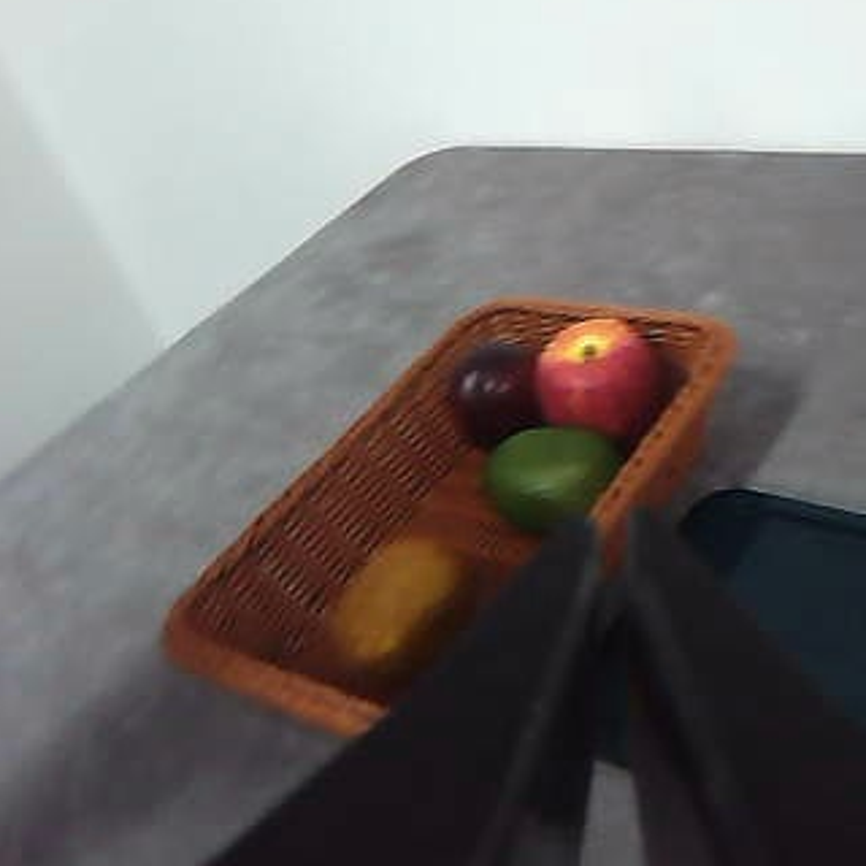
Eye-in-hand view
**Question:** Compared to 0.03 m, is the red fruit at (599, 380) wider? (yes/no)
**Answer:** Yes

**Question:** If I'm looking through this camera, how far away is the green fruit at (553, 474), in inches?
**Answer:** 23.9 in

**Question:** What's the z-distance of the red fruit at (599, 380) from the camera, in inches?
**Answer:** 25.1 in

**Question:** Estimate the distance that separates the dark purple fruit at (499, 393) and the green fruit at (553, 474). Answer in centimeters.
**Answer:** 8.1 cm

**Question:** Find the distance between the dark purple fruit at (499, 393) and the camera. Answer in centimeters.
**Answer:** 67.3 cm

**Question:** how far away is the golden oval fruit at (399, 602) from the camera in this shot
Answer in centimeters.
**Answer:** 56.1 cm

